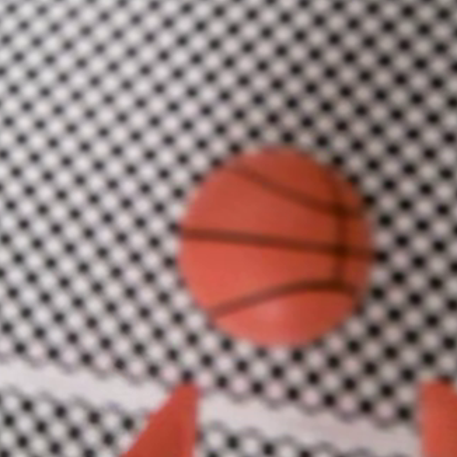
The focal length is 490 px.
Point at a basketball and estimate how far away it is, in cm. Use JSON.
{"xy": [276, 257], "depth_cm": 12.2}
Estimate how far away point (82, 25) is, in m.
0.191
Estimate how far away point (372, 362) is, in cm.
17.7
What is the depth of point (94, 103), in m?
0.189
